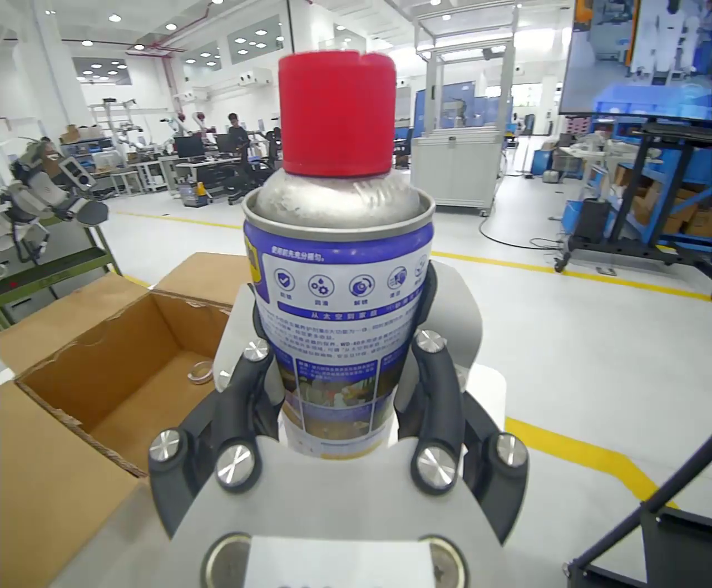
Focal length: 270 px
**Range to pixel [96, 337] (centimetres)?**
42.7 cm

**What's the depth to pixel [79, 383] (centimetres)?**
40.8 cm

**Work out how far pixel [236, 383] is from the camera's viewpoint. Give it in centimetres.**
7.9 cm

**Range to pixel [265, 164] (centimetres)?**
427.9 cm

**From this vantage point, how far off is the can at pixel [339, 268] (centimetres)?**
7.1 cm

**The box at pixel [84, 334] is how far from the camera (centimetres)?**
41.2 cm

